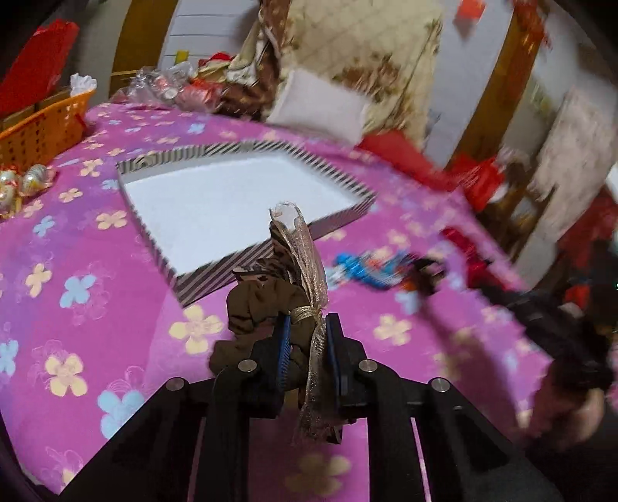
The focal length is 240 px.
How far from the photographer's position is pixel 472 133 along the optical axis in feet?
3.515

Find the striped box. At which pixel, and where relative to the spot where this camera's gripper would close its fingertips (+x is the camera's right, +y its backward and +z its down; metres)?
[201, 285], offset (-0.083, -0.039, -0.014)

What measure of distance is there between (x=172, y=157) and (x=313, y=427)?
14.14 inches

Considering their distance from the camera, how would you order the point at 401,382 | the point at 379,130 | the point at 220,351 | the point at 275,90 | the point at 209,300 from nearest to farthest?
the point at 401,382, the point at 220,351, the point at 209,300, the point at 275,90, the point at 379,130

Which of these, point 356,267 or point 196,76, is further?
point 196,76

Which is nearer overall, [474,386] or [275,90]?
[474,386]

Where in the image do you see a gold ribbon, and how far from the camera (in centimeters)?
[311,273], 12.3 centimeters

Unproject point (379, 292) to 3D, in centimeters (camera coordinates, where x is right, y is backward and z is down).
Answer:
(8.0, -26.2, 3.7)

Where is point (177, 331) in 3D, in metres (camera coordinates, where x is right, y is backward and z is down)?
(-0.099, -0.153, 0.054)

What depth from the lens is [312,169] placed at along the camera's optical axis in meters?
0.428

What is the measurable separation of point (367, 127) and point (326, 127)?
0.272m

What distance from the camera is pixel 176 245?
208 millimetres

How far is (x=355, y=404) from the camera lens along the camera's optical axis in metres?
0.064

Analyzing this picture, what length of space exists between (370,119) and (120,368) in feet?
4.055

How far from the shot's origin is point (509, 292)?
0.155 metres

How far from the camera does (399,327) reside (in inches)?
9.12

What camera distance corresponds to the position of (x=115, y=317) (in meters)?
0.136

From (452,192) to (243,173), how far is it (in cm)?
81.8

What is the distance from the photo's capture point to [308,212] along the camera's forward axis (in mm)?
334
